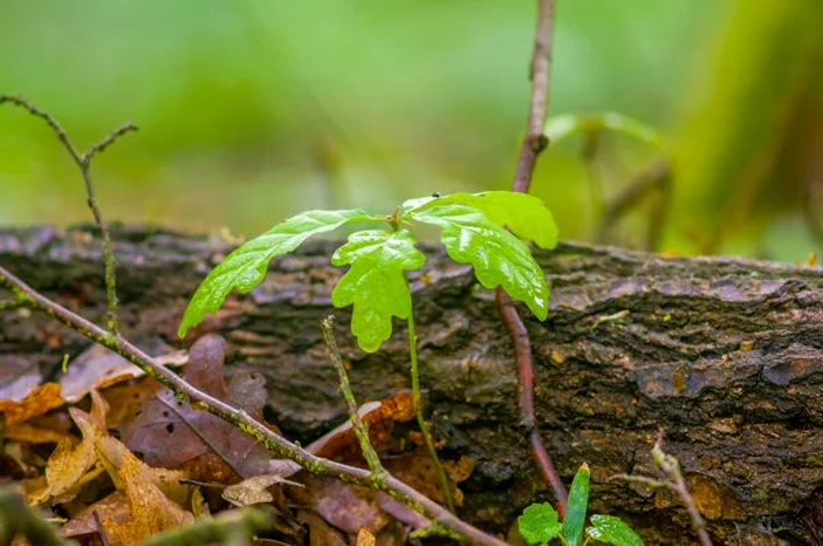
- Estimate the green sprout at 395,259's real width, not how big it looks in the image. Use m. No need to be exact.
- 0.12 metres
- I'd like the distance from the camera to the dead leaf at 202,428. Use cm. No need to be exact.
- 34 centimetres
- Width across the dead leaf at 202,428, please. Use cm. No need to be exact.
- 5 centimetres
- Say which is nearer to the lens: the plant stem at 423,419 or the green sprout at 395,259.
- The green sprout
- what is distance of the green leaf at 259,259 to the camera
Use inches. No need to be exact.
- 11 inches
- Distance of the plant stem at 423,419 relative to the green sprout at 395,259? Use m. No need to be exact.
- 0.08 metres
